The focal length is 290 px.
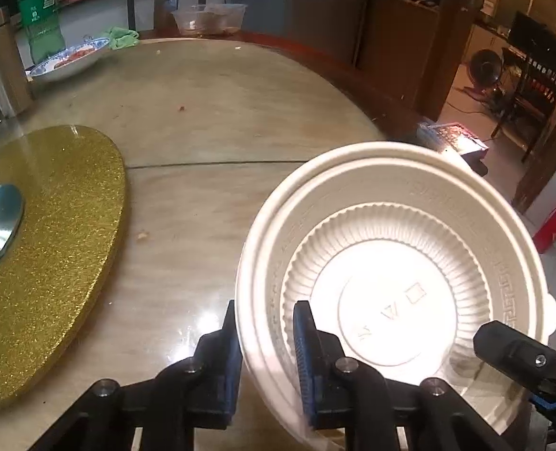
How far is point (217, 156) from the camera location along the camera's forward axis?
0.893ft

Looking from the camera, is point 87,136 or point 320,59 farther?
point 320,59

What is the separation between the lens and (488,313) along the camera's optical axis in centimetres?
12.0

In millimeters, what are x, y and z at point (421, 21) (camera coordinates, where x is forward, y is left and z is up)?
(1221, -819, 1158)

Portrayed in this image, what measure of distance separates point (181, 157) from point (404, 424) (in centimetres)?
27.0

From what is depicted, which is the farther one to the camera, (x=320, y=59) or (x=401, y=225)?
(x=320, y=59)

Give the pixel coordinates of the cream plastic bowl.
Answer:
(392,282)

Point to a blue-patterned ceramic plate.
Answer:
(70, 61)

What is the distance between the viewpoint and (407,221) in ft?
0.492

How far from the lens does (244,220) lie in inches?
8.95

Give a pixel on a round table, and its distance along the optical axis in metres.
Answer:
[225,111], 0.326 metres

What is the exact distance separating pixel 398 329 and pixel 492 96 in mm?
3427

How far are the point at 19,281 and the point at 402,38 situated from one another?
191.0 centimetres

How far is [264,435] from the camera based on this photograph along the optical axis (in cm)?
13.4

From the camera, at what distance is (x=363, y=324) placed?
13.3 centimetres

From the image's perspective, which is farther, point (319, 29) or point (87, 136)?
point (319, 29)

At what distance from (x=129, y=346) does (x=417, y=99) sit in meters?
1.970

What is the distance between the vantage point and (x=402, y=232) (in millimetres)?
151

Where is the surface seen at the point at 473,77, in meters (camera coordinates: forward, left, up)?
(2.328, -2.086, 1.582)

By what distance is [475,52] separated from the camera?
2.179 meters

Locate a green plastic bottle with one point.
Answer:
(39,15)

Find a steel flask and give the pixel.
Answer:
(3, 63)
